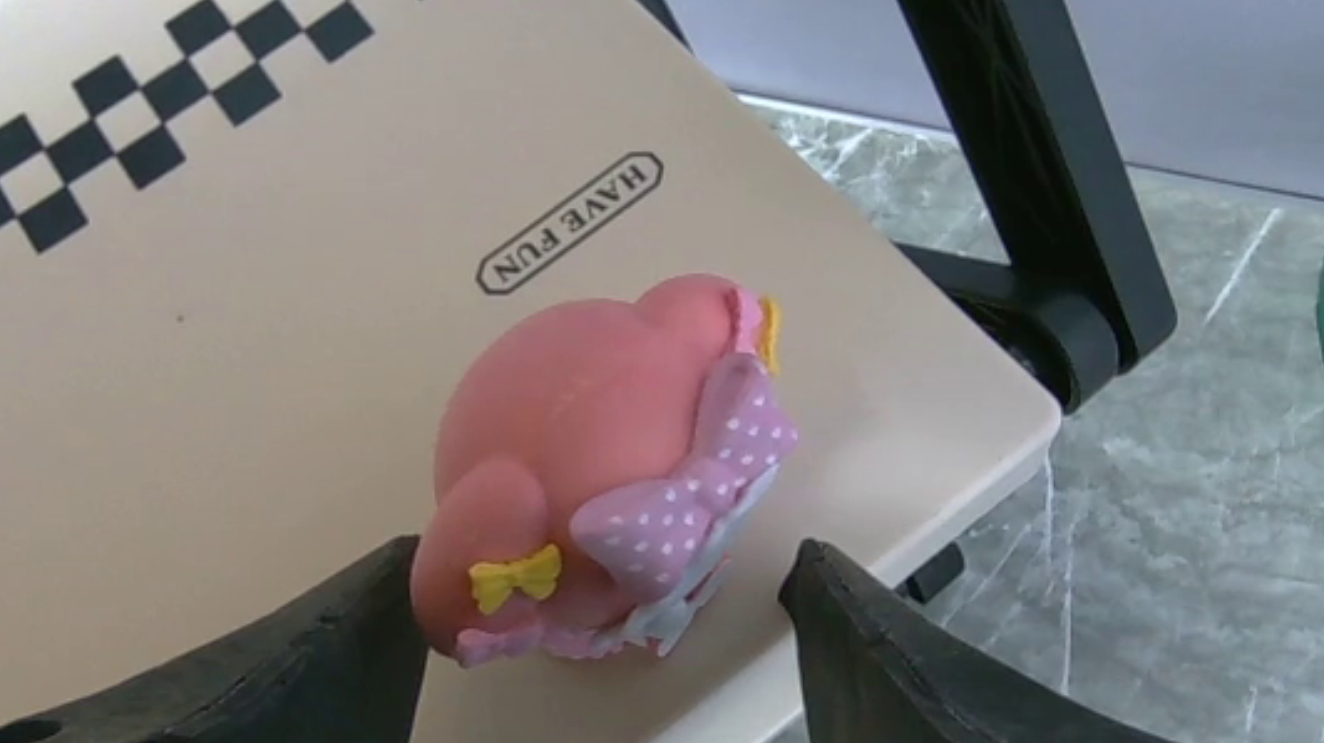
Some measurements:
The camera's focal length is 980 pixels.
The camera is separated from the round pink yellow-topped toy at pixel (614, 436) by 0.11 metres.
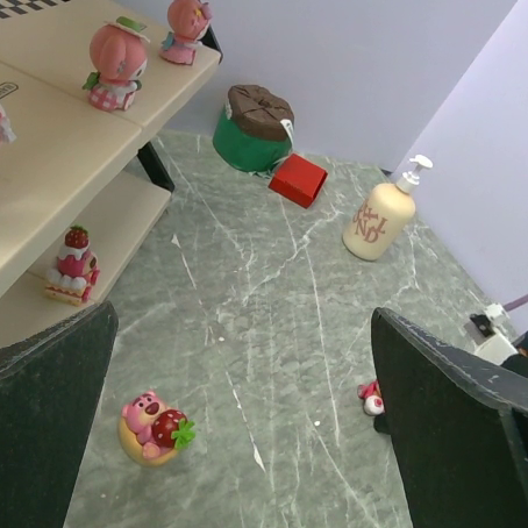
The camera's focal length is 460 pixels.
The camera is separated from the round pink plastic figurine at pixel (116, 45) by 0.30 metres.
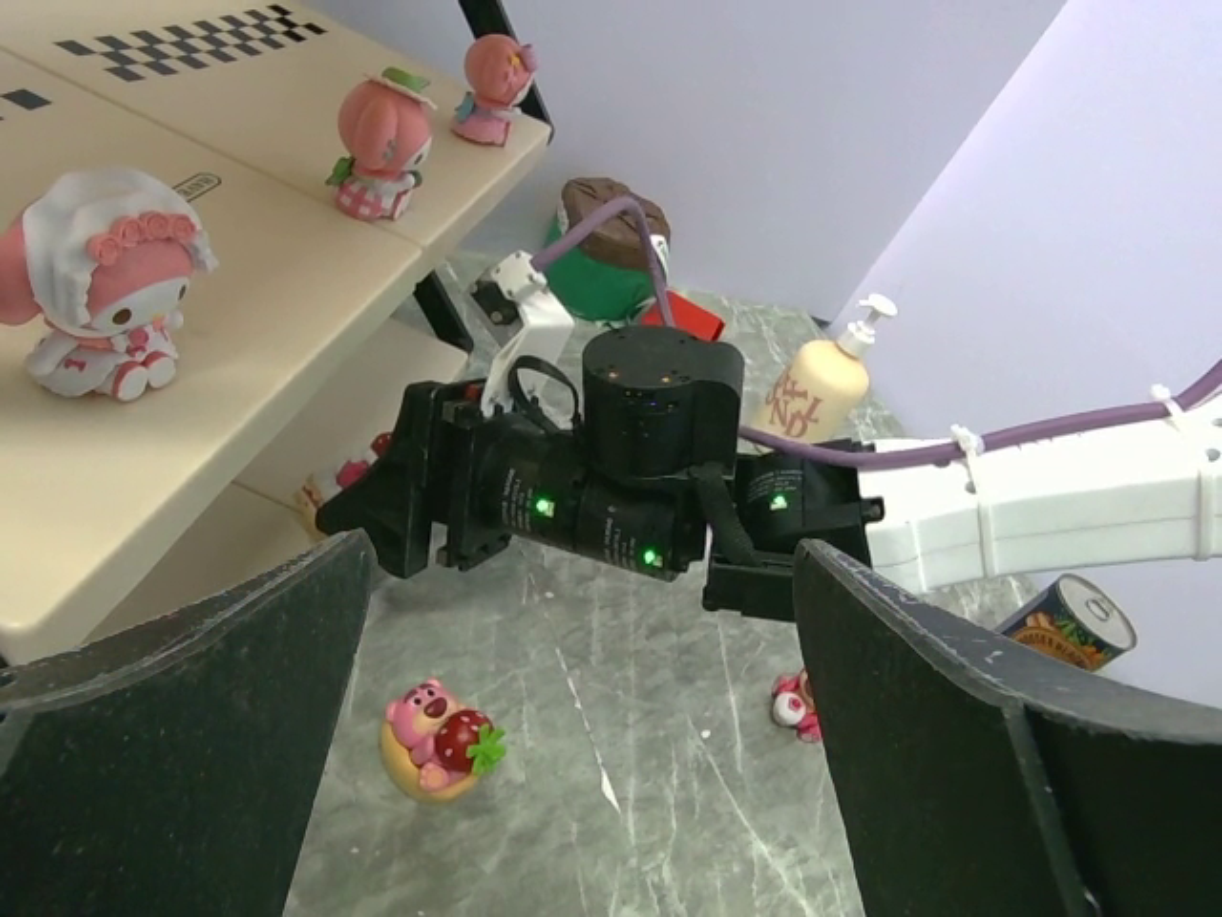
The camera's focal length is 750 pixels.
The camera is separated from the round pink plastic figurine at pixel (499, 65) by 0.42 metres.
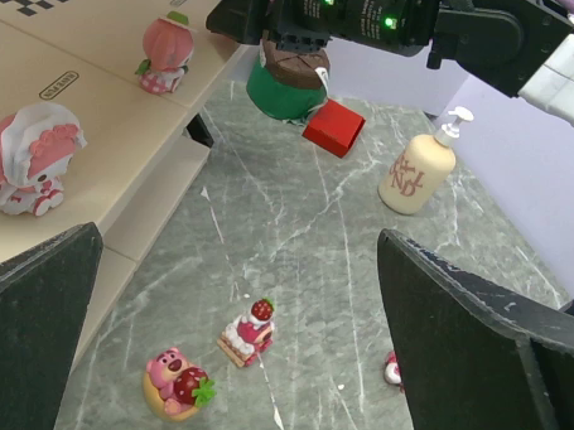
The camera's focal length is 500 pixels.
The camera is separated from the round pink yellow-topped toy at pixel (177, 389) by 0.43 metres.
